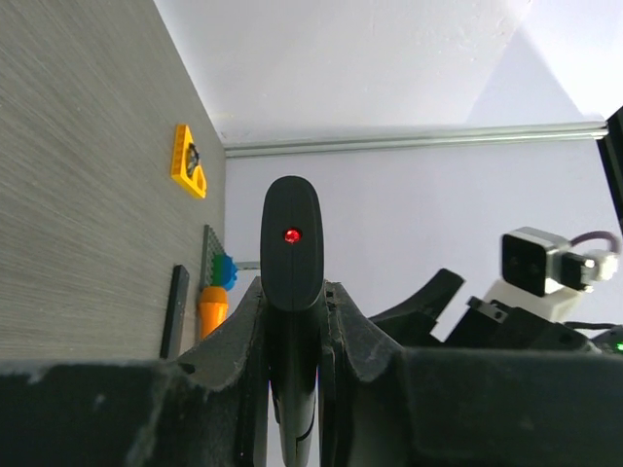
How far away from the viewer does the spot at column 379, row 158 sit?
Roughly 104.7 centimetres.
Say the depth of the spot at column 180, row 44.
Roughly 71.6 centimetres.
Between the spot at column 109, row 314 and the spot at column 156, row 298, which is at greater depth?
The spot at column 156, row 298.
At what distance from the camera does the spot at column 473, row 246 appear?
Roughly 97.1 centimetres.
